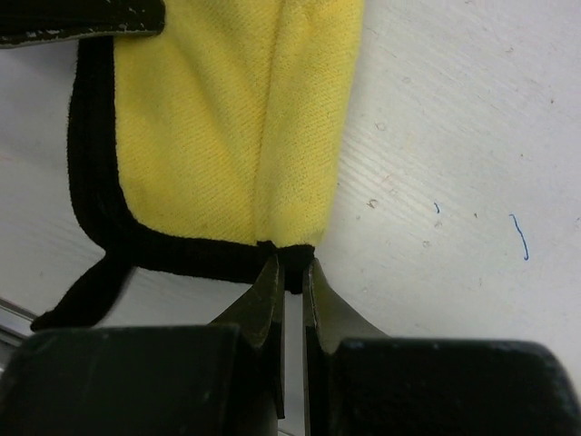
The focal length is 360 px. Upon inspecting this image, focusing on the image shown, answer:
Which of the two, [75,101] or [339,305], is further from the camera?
[75,101]

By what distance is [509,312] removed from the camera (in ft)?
0.57

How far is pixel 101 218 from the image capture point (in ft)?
0.51

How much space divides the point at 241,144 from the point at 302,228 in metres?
0.04

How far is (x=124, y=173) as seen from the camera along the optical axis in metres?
0.15

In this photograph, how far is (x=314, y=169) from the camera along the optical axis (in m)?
0.14

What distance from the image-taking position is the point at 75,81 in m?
0.15

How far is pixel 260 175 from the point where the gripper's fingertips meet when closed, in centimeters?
4.0

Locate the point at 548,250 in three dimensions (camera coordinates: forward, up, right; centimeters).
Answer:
(17.3, -1.3, 12.3)

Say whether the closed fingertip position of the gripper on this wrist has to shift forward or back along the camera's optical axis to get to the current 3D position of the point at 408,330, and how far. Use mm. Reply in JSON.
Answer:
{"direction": "forward", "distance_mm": 21}

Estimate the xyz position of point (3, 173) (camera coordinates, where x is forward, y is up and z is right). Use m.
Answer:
(0.156, 0.022, -0.131)

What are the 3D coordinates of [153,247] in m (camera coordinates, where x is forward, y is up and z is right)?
(0.156, -0.010, -0.063)

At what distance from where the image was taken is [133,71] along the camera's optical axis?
15.2 cm

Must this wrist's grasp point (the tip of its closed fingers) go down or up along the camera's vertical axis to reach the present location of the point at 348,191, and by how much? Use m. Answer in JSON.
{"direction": "up", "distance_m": 0.033}

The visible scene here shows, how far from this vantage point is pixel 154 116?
0.499ft

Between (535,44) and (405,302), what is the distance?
0.453 ft

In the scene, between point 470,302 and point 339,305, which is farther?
point 470,302

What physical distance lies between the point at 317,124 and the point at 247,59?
42mm

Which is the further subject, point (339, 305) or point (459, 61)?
point (459, 61)

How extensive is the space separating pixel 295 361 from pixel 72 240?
116 mm

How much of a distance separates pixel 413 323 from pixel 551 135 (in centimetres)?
11.3

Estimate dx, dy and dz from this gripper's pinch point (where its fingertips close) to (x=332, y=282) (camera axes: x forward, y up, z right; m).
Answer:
(0.018, -0.009, 0.018)

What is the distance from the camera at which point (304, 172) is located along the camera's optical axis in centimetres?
13.5

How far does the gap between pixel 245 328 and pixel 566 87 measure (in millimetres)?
191

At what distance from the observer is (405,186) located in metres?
0.17
